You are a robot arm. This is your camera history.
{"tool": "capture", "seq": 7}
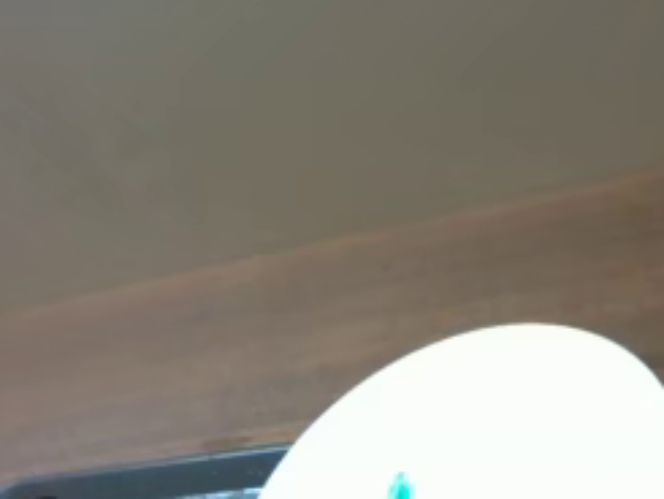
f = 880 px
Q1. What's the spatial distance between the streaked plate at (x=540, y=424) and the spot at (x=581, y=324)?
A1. 10.9 cm

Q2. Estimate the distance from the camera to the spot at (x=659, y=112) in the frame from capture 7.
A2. 55.8 cm

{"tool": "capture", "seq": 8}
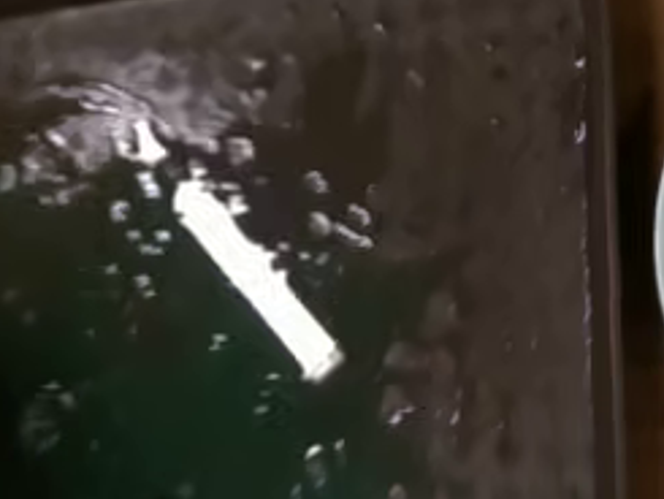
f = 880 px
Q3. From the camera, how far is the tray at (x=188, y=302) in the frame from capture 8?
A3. 38.0 cm

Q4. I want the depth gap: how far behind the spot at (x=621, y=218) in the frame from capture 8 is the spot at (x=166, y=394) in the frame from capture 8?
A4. 7.9 cm

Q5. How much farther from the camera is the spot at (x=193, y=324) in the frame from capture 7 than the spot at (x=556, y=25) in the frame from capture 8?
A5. 35.1 cm

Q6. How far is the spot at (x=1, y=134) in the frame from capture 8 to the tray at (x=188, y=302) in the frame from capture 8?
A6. 13.0 cm

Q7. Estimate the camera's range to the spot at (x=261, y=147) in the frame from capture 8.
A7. 37.2 cm

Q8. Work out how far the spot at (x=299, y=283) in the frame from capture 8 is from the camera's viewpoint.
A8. 35.7 cm

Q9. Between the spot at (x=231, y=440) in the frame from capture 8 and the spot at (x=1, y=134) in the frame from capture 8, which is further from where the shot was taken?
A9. the spot at (x=1, y=134) in the frame from capture 8

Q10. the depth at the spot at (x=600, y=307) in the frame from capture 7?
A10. 46.7 cm

